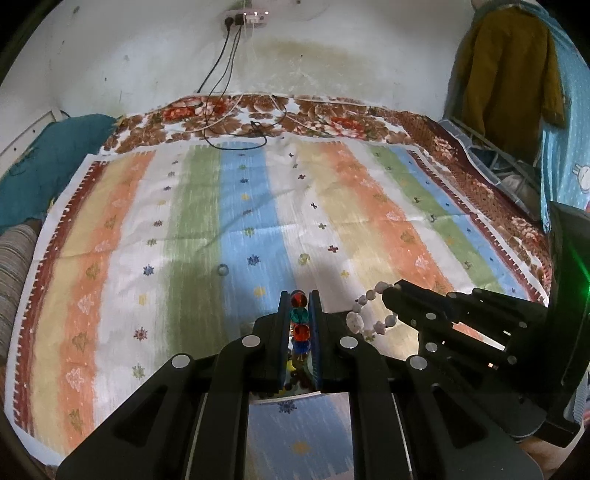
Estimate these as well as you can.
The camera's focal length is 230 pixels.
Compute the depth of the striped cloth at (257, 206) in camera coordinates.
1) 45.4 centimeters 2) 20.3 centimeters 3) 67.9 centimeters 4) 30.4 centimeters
1)
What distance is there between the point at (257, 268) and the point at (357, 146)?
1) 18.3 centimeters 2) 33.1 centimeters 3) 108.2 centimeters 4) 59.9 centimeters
4)
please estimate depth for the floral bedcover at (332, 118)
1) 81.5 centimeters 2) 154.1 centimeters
1)
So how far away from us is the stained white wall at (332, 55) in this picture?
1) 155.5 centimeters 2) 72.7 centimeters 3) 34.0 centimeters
2)
